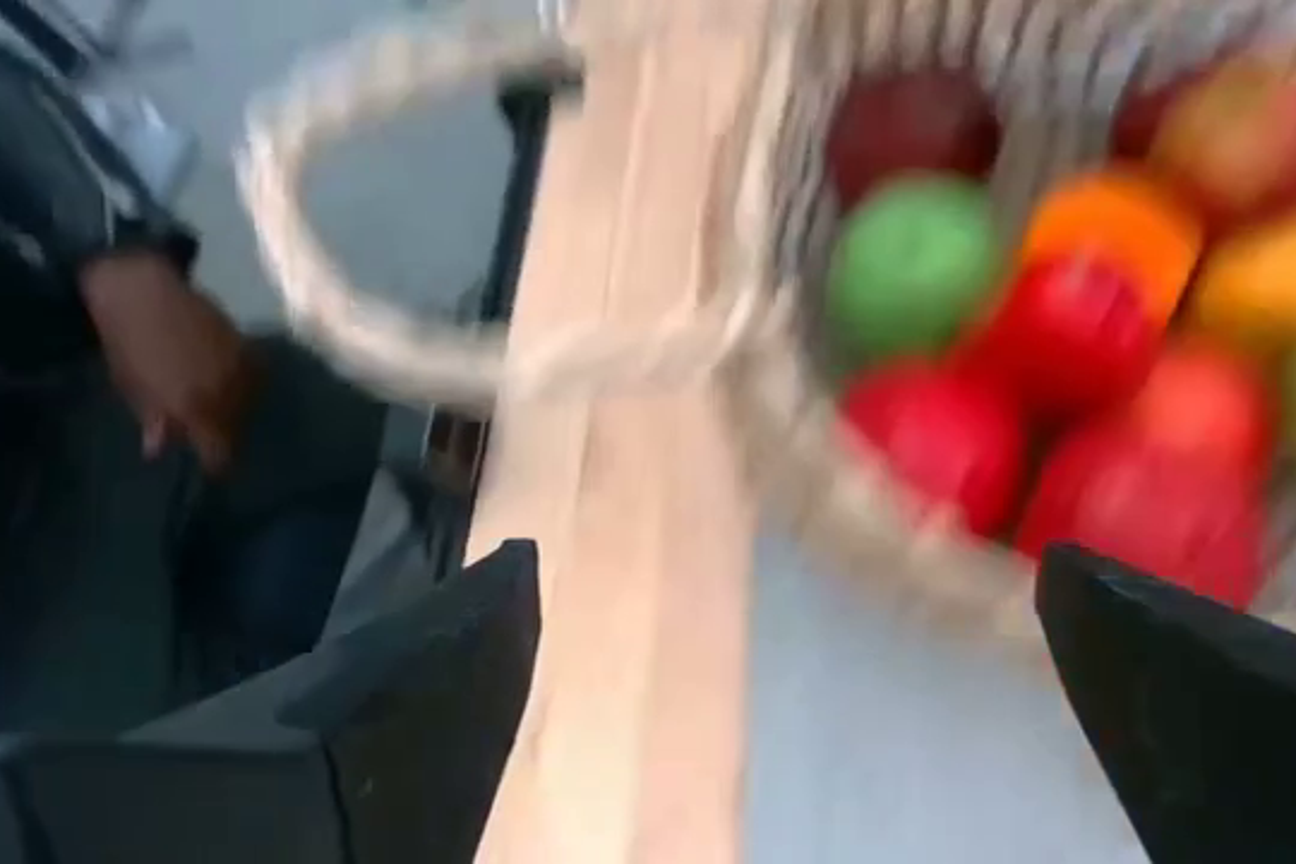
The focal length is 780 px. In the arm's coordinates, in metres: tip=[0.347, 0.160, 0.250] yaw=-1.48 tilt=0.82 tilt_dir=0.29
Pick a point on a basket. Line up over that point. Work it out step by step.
Basket: at (1122, 44)
Where the gripper would land: (873, 727)
Gap right in the image ≈ 0.148 m
Gap up in the image ≈ 0.308 m
Image right, in the arm's axes = (cos(yaw), sin(yaw)) = (cos(-1.48), sin(-1.48)) = (0.091, -0.996)
Image up, in the arm's axes = (-sin(yaw), cos(yaw)) = (0.996, 0.091)
Move = gap right × image right + gap up × image up = 0.148 × (0.091, -0.996) + 0.308 × (0.996, 0.091) = (0.320, -0.119) m
New position = tip + move = (0.347, 0.160) + (0.320, -0.119) = (0.667, 0.041) m
Distance to move = √(0.320² + (-0.119)²) = 0.341 m
Lined up before moving (within 0.02 m)? 0.341 ≥ 0.02, so no
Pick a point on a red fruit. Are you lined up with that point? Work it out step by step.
Red fruit: at (944, 430)
Where the gripper would land: (873, 727)
Gap right in the image ≈ 0.033 m
Gap up in the image ≈ 0.078 m
Image right, in the arm's axes = (cos(yaw), sin(yaw)) = (cos(-1.48), sin(-1.48)) = (0.091, -0.996)
Image up, in the arm's axes = (-sin(yaw), cos(yaw)) = (0.996, 0.091)
Move = gap right × image right + gap up × image up = 0.033 × (0.091, -0.996) + 0.078 × (0.996, 0.091) = (0.081, -0.026) m
New position = tip + move = (0.347, 0.160) + (0.081, -0.026) = (0.428, 0.134) m
Distance to move = √(0.081² + (-0.026)²) = 0.085 m
Lined up (within 0.02 m)? 0.085 ≥ 0.02, so no
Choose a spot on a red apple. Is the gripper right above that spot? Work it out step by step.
Red apple: at (1066, 344)
Where the gripper would land: (873, 727)
Gap right in the image ≈ 0.075 m
Gap up in the image ≈ 0.103 m
Image right, in the arm's axes = (cos(yaw), sin(yaw)) = (cos(-1.48), sin(-1.48)) = (0.091, -0.996)
Image up, in the arm's axes = (-sin(yaw), cos(yaw)) = (0.996, 0.091)
Move = gap right × image right + gap up × image up = 0.075 × (0.091, -0.996) + 0.103 × (0.996, 0.091) = (0.109, -0.065) m
New position = tip + move = (0.347, 0.160) + (0.109, -0.065) = (0.456, 0.095) m
Distance to move = √(0.109² + (-0.065)²) = 0.127 m
Lined up (within 0.02 m)? 0.127 ≥ 0.02, so no
